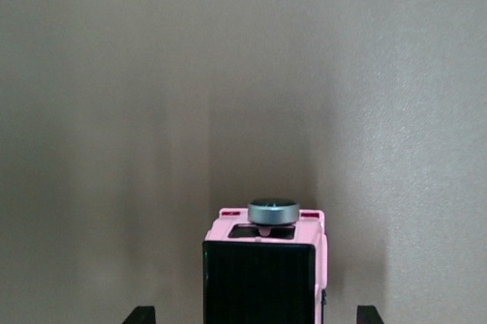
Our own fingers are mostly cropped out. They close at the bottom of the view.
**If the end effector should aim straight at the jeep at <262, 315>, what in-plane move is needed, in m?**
0.004 m to the right and 0.013 m up

